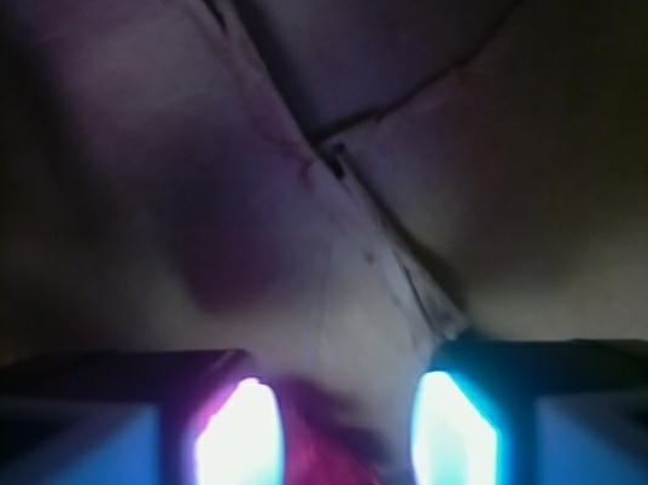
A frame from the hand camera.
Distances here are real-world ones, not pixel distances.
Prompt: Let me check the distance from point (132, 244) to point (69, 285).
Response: They're about 2.1 centimetres apart.

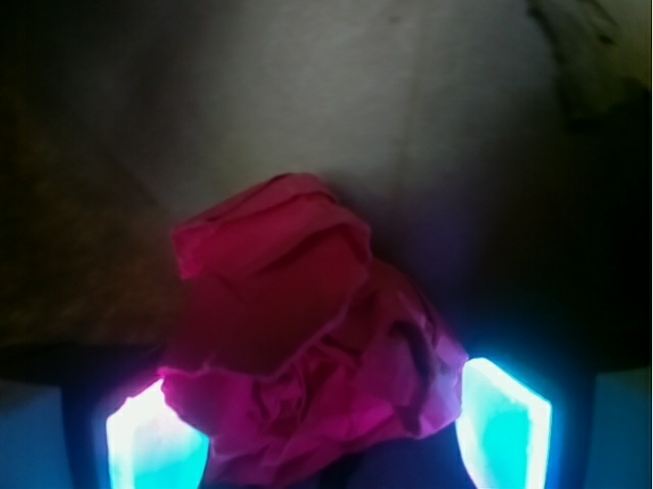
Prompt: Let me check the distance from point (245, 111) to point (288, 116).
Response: They're about 1.0 centimetres apart.

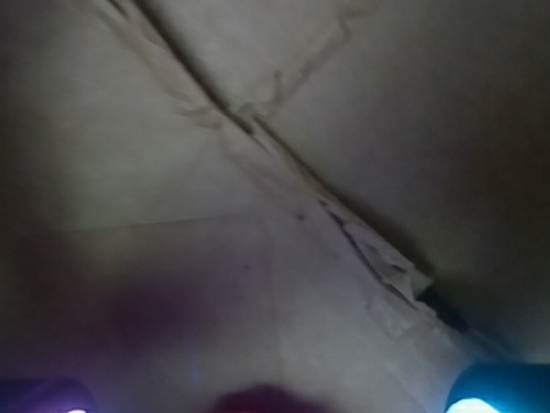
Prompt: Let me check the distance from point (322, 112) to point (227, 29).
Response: They're about 2.5 centimetres apart.

